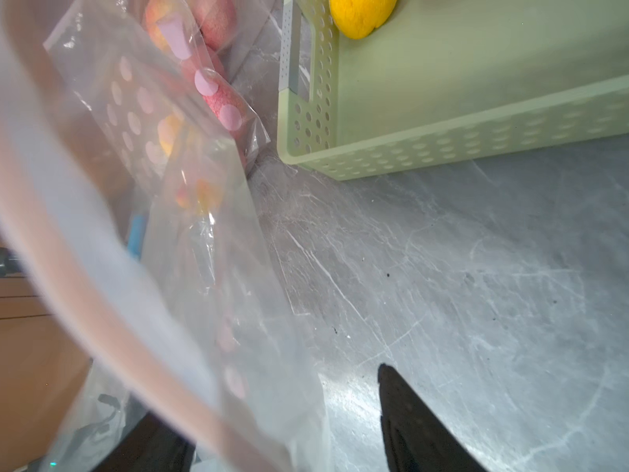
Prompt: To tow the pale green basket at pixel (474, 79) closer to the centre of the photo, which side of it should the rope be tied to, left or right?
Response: left

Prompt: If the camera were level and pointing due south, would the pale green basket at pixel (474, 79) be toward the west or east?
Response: west

